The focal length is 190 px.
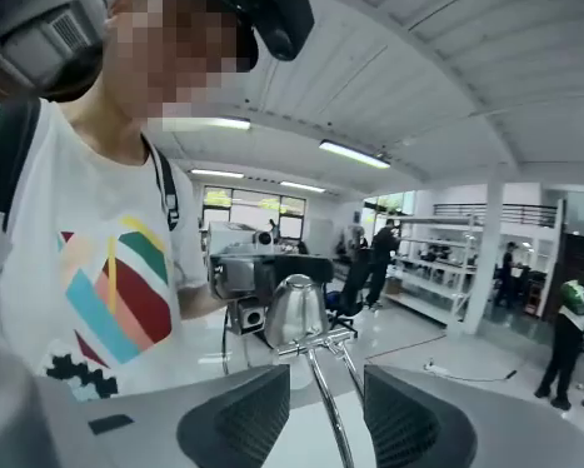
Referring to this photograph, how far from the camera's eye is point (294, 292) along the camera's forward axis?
0.15m

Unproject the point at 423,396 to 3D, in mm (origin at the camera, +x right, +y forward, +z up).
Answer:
(48, 43, -59)

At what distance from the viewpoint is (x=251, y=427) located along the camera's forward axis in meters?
0.06

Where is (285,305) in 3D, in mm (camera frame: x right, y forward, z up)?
(-7, 156, -62)

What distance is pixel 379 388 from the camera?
64mm

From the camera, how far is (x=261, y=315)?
0.21 metres

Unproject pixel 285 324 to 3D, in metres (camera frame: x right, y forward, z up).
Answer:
(-0.007, 0.154, -0.079)

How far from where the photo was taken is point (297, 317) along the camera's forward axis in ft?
0.51

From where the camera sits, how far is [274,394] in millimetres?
78

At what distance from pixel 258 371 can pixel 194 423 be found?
0.05 metres

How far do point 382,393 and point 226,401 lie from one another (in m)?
0.07

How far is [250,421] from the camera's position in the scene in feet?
0.20

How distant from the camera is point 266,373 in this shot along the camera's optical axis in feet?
0.28

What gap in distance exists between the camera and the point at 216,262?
22.6 centimetres
